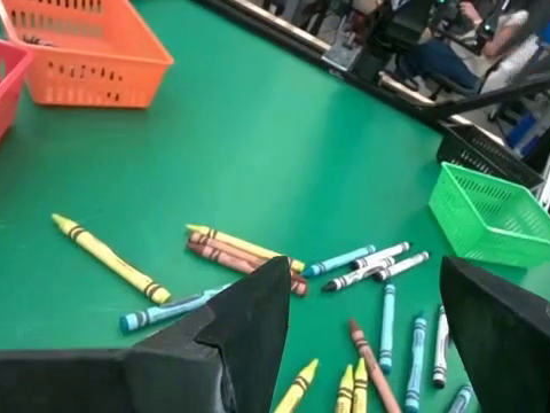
Approach-axis distance from fingertips to the blue crayon near (342, 259), please. 17.8 centimeters or so.
Approach-axis distance from fingertips to the yellow-green crayon near (152, 290), please. 8.9 centimeters or so.
As the gripper's camera sees it, which way, up or down, to aim at the yellow-green crayon near (152, 290)? It's down.
Looking at the gripper, is the yellow-green crayon near (152, 290) off to its left or its right? I'd say left.
